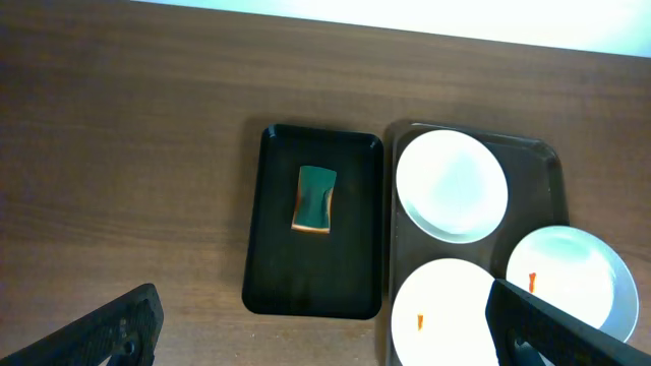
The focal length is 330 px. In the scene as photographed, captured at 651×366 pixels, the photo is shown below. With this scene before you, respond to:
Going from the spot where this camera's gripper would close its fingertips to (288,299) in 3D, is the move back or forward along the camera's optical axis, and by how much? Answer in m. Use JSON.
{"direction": "forward", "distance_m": 0.374}

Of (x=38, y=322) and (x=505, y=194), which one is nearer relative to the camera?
(x=38, y=322)

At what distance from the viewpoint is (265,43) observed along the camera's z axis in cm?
59.0

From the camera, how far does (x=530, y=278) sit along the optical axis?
0.523m

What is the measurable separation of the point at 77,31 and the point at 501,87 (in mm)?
763

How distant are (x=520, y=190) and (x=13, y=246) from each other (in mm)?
773

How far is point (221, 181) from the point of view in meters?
0.506

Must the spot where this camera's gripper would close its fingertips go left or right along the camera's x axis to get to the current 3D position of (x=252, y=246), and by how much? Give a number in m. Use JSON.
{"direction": "left", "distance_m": 0.108}

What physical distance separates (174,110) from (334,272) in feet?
1.185

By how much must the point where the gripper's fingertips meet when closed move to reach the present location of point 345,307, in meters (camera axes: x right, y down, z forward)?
(0.027, 0.145, 0.381)

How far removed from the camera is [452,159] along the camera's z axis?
0.566 meters

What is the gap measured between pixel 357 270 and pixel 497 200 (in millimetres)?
262

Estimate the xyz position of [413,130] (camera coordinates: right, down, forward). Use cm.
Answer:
(14.9, -9.2, 57.4)

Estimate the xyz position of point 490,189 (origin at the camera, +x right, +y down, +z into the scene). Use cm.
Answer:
(27.3, 1.0, 55.1)

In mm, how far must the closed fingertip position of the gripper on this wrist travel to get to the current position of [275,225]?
410

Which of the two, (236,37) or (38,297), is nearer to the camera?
(38,297)

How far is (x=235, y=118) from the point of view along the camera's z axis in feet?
1.773

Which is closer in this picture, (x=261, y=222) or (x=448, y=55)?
(x=261, y=222)

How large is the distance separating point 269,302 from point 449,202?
324 mm

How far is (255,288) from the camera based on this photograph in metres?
0.468

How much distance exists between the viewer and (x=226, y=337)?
1.461 ft

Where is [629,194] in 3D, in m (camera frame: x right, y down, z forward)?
(0.552, 0.021, 0.598)

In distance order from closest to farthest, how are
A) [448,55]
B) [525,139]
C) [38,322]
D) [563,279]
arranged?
[38,322] → [563,279] → [525,139] → [448,55]

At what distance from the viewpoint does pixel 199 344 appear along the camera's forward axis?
439mm

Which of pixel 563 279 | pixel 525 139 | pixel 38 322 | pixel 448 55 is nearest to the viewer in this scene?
pixel 38 322

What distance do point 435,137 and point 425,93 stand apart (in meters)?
0.099

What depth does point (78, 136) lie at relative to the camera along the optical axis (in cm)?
49.9
